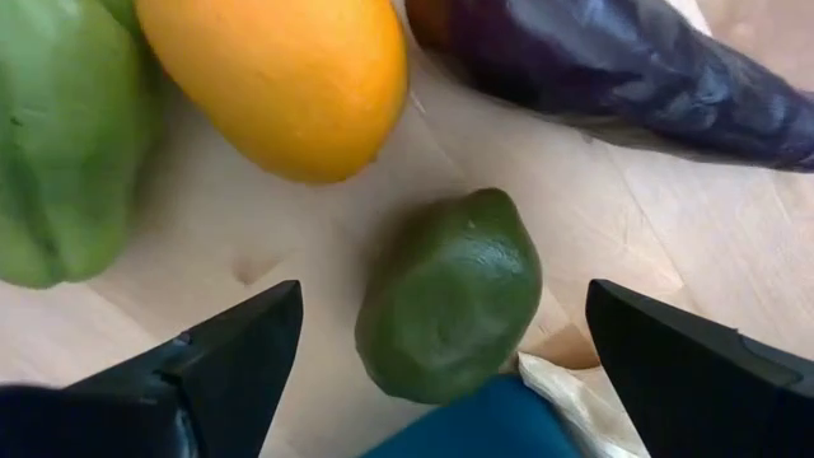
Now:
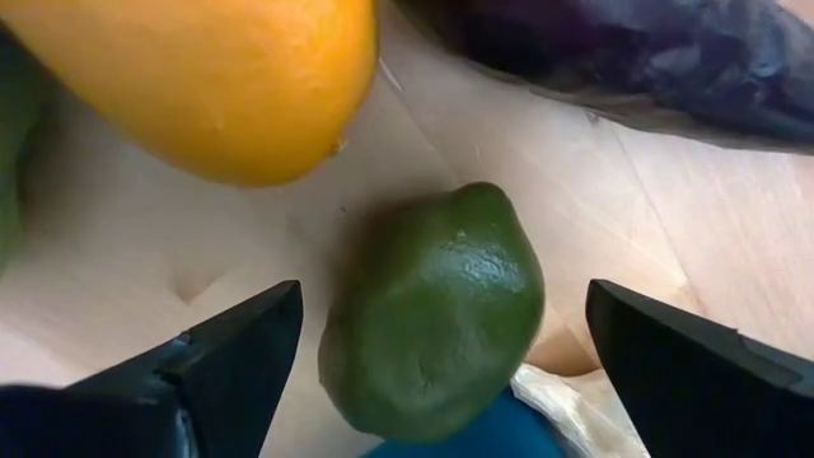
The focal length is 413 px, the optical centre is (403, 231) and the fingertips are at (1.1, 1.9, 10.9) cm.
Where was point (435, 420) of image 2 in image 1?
[450, 379]
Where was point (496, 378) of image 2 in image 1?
[501, 344]
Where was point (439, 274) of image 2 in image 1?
[453, 256]
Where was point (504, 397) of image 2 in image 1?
[513, 383]
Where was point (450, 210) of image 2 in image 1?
[463, 208]
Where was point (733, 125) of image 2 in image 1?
[690, 139]
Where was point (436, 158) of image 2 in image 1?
[455, 169]
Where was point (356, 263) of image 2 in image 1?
[387, 255]
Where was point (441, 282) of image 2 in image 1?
[454, 263]
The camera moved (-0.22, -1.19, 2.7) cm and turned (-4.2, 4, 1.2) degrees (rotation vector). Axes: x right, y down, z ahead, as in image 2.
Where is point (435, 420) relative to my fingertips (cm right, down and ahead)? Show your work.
In image 1: (450, 379)
Lens distortion: small
With the camera's turn undone = (450, 379) rotated by (4.2, -4, -1.2) degrees = (423, 344)
Parallax in y = 344 − 420 = -76 px
Pixels from centre = 344 − 231 = 113 px
Depth = (focal length × move down − pixels from centre × move ahead) ÷ parallax = (413 × (-1.19) − 113 × 2.7) ÷ (-76) = (-491.47 − 305.1) ÷ (-76) = -796.57 ÷ (-76) = 10.5 cm
Right of the camera = (x − centre x) × depth ÷ focal length = (435 − 403) × 10.5 ÷ 413 = 0.8 cm
Down from the camera = (y − centre y) × depth ÷ focal length = (420 − 231) × 10.5 ÷ 413 = 4.8 cm
Offset = (right, down, depth) − fingertips = (0.8, 4.8, 10.5) − (1.1, 1.9, 10.9) = (-0.3, 2.9, -0.4) cm
If I closed now, would that point be between the fingertips? no
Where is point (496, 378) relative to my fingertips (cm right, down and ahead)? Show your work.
In image 1: (501, 344)
Lens distortion: small
With the camera's turn undone = (501, 344) rotated by (4.2, -4, -1.2) degrees = (472, 309)
Parallax in y = 309 − 378 = -69 px
Pixels from centre = 309 − 231 = 78 px
Depth = (focal length × move down − pixels from centre × move ahead) ÷ parallax = (413 × (-1.19) − 78 × 2.7) ÷ (-69) = (-491.47 − 210.6) ÷ (-69) = -702.07 ÷ (-69) = 10.2 cm
Right of the camera = (x − centre x) × depth ÷ focal length = (496 − 403) × 10.2 ÷ 413 = 2.3 cm
Down from the camera = (y − centre y) × depth ÷ focal length = (378 − 231) × 10.2 ÷ 413 = 3.6 cm
Offset = (right, down, depth) − fingertips = (2.3, 3.6, 10.2) − (1.1, 1.9, 10.9) = (1.2, 1.7, -0.7) cm
If I closed now, would that point be between the fingertips? maybe
